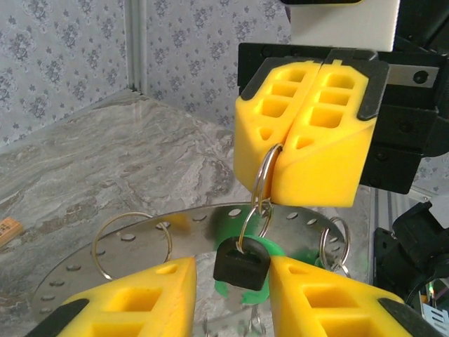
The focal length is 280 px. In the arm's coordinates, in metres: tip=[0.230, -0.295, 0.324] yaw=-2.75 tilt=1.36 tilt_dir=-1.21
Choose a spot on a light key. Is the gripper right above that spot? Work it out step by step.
Light key: at (242, 265)
Spot straight below the gripper: (231, 272)
Offset right in the image: about 0.003 m
Offset up in the image: about 0.003 m
Image right, in the arm's axes = (cos(yaw), sin(yaw)) = (cos(-2.75), sin(-2.75)) = (-0.924, -0.382)
Image up, in the arm's axes = (-sin(yaw), cos(yaw)) = (0.382, -0.924)
Move = offset right * image right + offset up * image up = 0.003 * (-0.924, -0.382) + 0.003 * (0.382, -0.924) = (-0.002, -0.004) m
Goal = tip + move = (0.230, -0.295) + (-0.002, -0.004) = (0.228, -0.299) m
Length of the move = sqrt((-0.002)^2 + (-0.004)^2) = 0.004 m
Lined up (within 0.02 m)? 0.004 < 0.02, so yes
